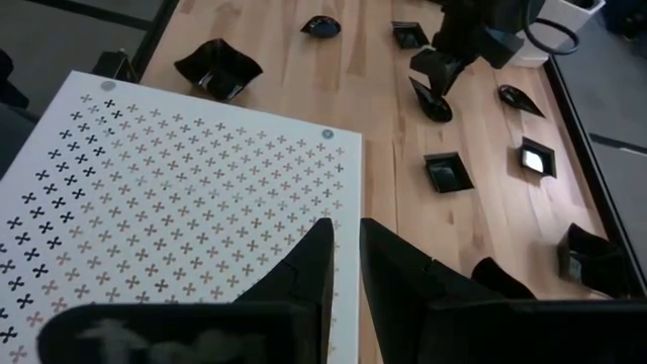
> Which is the closer of the two, the teardrop plate at x=436, y=106 or the spot at x=188, y=127? Return JSON.
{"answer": "spot at x=188, y=127"}
> distance camera the spot at x=643, y=176
In cm, please. Return JSON.
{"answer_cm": 207.4}
> distance from camera to the spot at x=401, y=218 (cm)? Return JSON.
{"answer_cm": 43.5}
